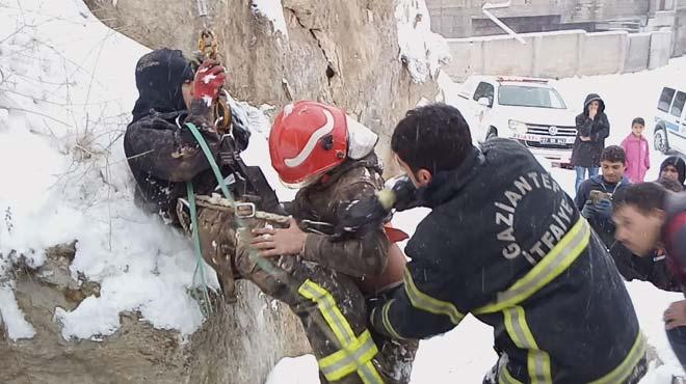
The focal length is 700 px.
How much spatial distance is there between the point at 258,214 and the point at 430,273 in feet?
3.44

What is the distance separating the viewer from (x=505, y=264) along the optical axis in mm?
2342

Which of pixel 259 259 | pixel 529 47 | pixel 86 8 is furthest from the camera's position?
pixel 529 47

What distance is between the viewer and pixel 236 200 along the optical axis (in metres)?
3.34

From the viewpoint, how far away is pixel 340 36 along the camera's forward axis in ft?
29.5

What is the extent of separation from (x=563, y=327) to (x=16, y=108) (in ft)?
9.63

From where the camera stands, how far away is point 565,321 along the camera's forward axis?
7.69 feet

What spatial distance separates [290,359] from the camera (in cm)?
418

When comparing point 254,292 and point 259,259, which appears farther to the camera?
point 254,292

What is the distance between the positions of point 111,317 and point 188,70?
1.24m

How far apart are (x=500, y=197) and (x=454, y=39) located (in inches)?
902

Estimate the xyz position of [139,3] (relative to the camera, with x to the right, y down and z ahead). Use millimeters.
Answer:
(-1416, -1314, 4852)

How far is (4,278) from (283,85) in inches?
148

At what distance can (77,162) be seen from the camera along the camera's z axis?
11.5 feet

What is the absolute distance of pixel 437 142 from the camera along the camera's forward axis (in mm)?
2381

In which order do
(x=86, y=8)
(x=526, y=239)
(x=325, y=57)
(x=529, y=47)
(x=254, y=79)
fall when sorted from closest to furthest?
(x=526, y=239)
(x=86, y=8)
(x=254, y=79)
(x=325, y=57)
(x=529, y=47)

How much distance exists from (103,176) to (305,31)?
4477 mm

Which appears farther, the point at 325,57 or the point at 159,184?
the point at 325,57

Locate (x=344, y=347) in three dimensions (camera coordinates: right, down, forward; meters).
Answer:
(0.01, 0.63, 2.81)

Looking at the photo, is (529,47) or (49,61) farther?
(529,47)

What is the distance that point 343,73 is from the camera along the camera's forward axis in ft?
29.0

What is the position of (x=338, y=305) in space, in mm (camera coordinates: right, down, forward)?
(-19, 467, 2859)

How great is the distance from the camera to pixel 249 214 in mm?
3154
